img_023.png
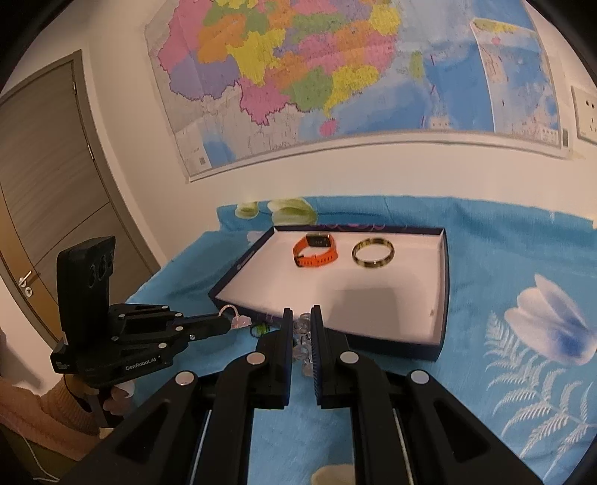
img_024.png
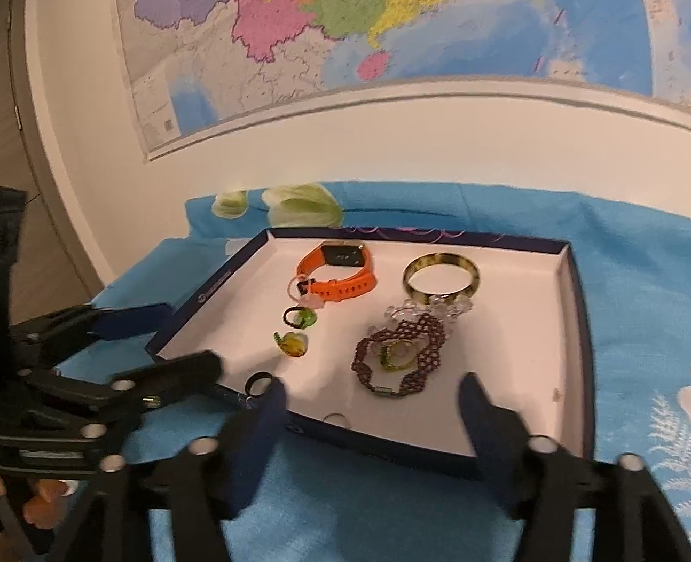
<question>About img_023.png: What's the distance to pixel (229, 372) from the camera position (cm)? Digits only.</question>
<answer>7.0</answer>
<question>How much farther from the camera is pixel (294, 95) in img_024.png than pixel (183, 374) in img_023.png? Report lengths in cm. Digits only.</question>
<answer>27.7</answer>
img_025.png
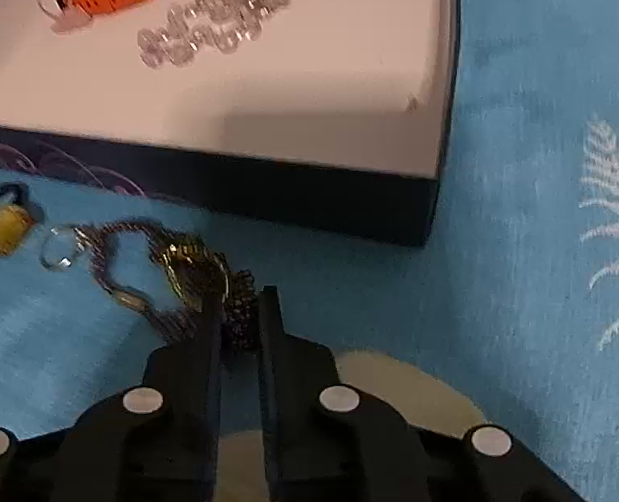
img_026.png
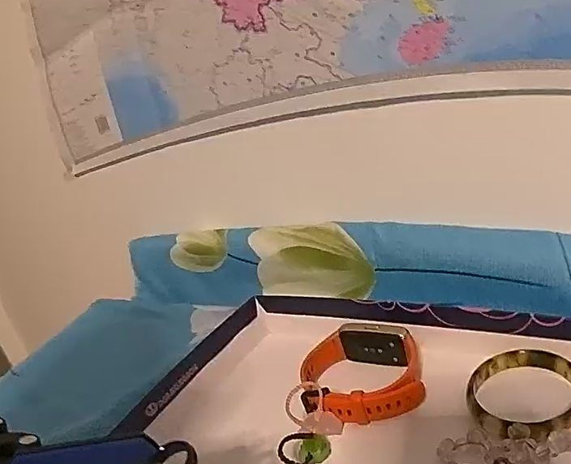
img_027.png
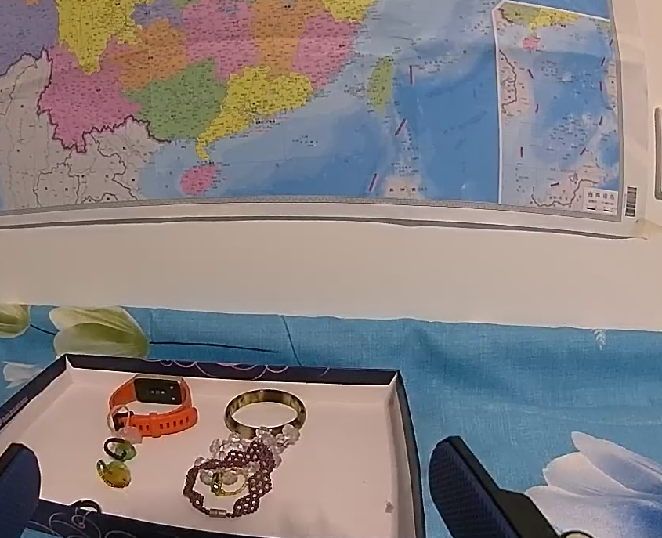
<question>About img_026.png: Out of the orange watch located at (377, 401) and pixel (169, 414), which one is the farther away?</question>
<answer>pixel (169, 414)</answer>
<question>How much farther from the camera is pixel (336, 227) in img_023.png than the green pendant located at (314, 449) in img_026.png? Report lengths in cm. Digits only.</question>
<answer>14.1</answer>
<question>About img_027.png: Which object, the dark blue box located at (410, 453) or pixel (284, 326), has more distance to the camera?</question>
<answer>pixel (284, 326)</answer>
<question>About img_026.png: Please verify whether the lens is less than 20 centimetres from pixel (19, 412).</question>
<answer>no</answer>
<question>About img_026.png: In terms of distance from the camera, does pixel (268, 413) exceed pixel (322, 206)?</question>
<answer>no</answer>
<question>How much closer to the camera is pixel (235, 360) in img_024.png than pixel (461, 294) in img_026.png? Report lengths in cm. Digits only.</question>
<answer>8.4</answer>
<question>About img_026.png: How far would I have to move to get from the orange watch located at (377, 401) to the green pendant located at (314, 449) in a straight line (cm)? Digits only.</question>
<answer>3.9</answer>
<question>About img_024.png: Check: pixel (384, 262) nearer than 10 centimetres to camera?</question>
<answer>no</answer>
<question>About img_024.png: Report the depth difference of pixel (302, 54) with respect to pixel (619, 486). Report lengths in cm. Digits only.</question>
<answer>26.1</answer>
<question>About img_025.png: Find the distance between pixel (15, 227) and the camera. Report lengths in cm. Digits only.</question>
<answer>15.3</answer>
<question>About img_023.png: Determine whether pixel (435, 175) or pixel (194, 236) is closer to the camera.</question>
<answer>pixel (435, 175)</answer>
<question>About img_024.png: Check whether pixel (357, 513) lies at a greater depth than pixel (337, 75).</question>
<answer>no</answer>
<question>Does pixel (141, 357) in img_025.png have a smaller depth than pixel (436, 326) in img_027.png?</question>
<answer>yes</answer>
